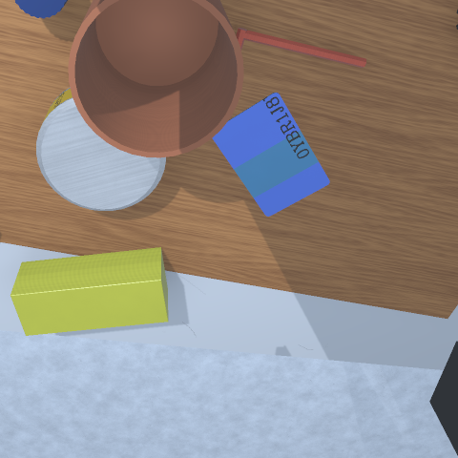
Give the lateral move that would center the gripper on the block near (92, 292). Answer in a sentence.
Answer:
The lateral move that lines the hand up with the block near (92, 292) is 5.1 centimetres left.
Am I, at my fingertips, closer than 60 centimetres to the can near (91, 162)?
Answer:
yes
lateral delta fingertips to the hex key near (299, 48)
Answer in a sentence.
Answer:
The left-right offset of the hex key near (299, 48) with respect to the end effector is 8.9 centimetres right.
